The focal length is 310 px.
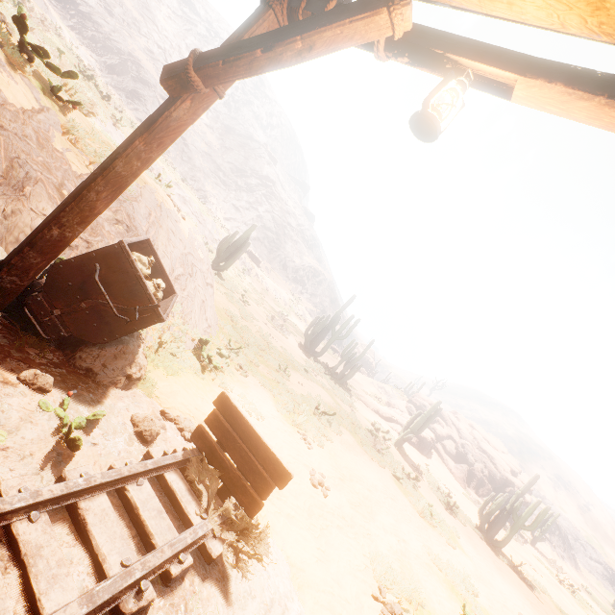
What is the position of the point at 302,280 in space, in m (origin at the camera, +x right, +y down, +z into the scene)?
(-0.92, -4.78, 53.69)

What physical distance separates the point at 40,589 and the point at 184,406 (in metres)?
3.29

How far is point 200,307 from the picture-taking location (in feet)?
26.2

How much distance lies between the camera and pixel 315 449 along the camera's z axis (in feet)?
26.2

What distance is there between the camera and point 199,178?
4406 cm

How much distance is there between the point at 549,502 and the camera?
185 ft

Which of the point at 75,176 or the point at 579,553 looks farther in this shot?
the point at 579,553

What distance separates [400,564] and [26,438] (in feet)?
22.4

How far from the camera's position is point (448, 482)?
20.2 meters

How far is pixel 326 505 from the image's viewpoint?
19.4 feet

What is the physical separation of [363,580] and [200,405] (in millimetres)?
3813

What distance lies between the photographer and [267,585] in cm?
308

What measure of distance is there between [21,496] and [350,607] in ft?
13.6

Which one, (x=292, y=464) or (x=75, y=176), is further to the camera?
(x=292, y=464)

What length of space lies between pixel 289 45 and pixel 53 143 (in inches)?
148

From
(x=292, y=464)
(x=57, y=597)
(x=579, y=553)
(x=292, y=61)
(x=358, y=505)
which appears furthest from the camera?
(x=579, y=553)

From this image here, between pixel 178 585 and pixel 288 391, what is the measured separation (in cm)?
824

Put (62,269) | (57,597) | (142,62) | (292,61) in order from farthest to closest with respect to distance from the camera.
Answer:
(142,62), (62,269), (292,61), (57,597)

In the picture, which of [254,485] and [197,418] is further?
[197,418]

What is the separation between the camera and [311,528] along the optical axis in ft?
16.3

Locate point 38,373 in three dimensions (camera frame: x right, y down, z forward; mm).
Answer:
(-2426, 595, 2777)

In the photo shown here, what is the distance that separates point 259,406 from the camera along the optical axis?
767cm

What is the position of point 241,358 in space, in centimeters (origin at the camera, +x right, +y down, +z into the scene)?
(-203, 159, 948)
